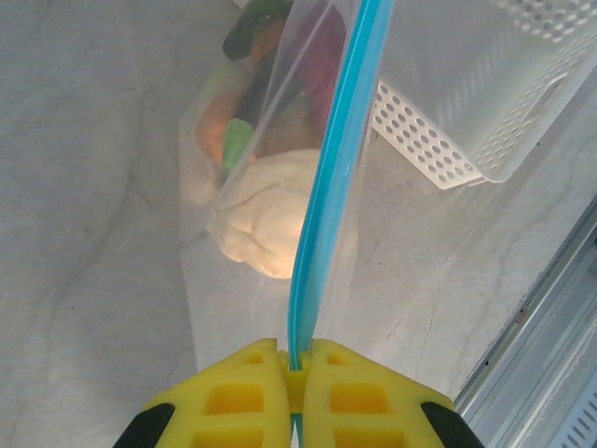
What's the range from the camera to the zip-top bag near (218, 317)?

0.341 m

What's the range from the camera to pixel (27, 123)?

0.340 m

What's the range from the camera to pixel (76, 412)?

0.312 m

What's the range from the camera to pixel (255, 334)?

0.344 m

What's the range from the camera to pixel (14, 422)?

0.305 m

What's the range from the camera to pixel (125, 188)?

0.345 m

